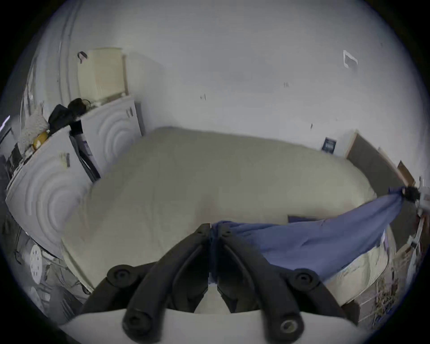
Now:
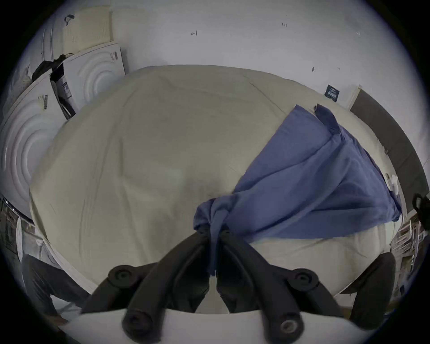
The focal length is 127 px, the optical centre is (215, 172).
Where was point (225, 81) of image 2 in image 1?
[229, 176]
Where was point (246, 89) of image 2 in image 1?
[245, 189]
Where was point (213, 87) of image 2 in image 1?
[219, 190]
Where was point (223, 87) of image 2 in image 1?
[227, 189]
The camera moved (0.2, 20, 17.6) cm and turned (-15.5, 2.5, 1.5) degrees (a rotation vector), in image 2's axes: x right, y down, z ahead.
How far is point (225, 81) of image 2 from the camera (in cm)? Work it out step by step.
In image 1: (229, 176)
Lens distortion: too large to triangulate
Estimated depth ≈ 39.7 cm
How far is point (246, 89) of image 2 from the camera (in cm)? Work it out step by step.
In image 1: (245, 189)
Lens distortion: too large to triangulate
Estimated depth ≈ 35.6 cm
